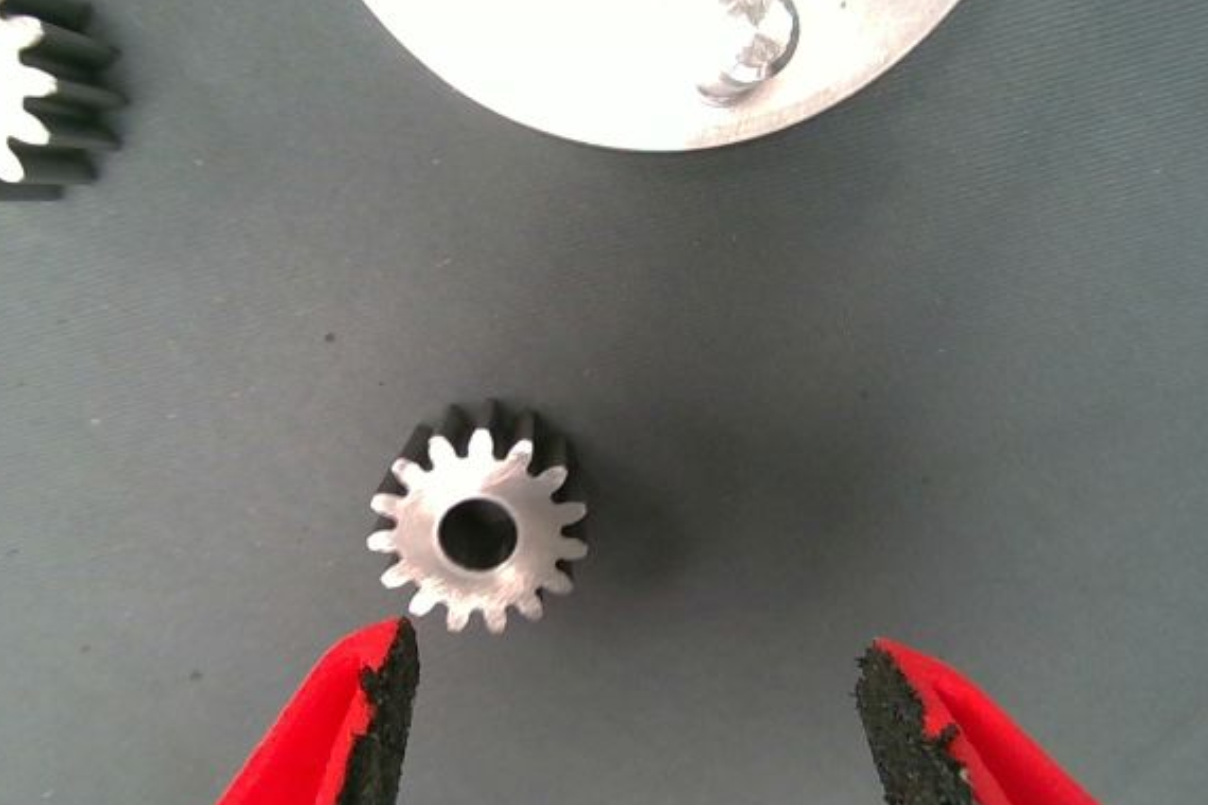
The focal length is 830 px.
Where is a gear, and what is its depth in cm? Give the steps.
Location: (480, 515)
Edge pixels: (382, 519), (581, 519)
Size in the image = 581 − 382 = 199 px
Actual size ≈ 3.9 cm
Depth = focal length × actual size ÷ size in the image = 830 × 3.9 ÷ 199 = 16.3 cm
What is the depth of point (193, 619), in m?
0.188
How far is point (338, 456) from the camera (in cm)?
17.6
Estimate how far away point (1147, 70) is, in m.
0.149
